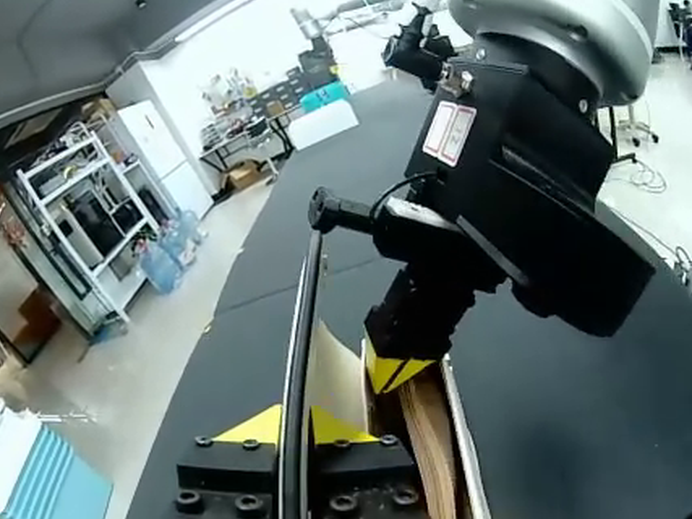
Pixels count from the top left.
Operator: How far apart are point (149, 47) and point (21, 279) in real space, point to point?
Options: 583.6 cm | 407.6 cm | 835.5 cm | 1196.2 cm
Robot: 407.6 cm
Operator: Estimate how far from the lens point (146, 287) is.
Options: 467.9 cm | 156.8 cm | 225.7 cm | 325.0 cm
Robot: 325.0 cm
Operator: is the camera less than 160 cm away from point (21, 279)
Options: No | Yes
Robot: No
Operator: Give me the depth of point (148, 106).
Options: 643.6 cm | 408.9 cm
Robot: 408.9 cm
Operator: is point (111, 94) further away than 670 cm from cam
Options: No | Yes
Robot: No
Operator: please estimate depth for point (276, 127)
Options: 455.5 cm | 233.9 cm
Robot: 455.5 cm
